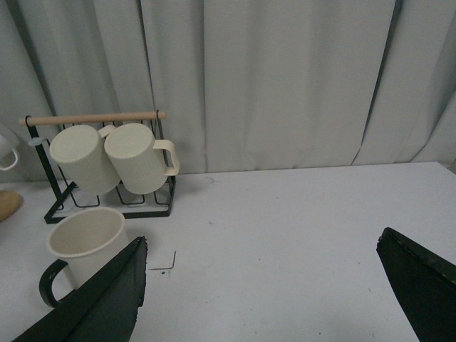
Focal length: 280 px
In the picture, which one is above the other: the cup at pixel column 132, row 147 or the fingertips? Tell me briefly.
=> The cup at pixel column 132, row 147 appears above the fingertips in the picture.
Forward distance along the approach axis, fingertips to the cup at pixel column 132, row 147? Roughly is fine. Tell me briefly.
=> About 12 in, forward only.
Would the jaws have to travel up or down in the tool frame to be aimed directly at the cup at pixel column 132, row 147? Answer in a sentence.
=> Go down.
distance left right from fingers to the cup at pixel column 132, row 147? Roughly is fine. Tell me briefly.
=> Probably 6 in to the left.
